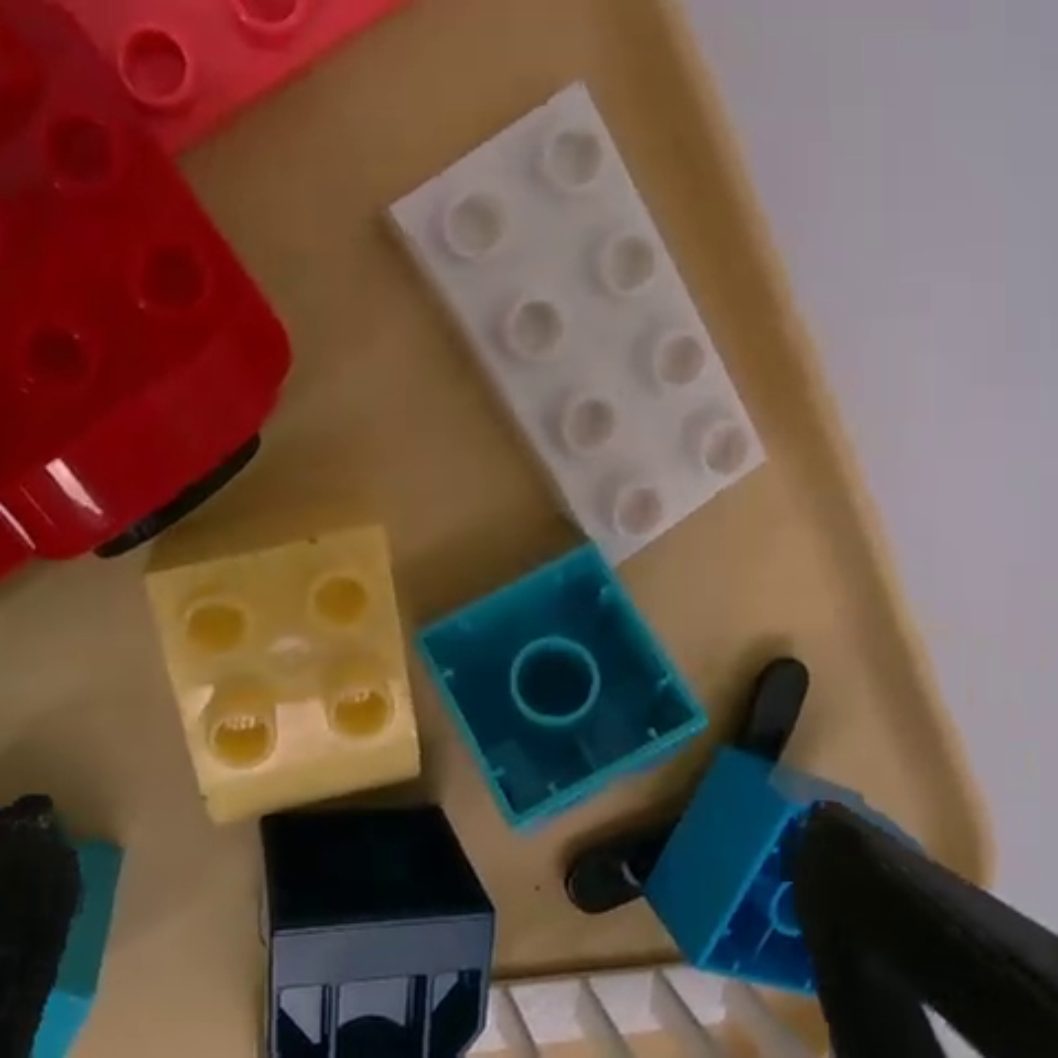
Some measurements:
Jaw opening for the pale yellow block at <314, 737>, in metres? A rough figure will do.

About 0.03 metres

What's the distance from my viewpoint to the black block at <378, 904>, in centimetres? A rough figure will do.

About 13 centimetres

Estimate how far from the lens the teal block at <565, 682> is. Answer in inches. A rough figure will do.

About 5 inches

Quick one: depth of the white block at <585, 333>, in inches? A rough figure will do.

About 5 inches

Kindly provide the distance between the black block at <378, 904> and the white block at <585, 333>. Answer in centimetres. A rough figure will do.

About 9 centimetres

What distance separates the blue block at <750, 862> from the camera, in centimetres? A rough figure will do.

About 14 centimetres

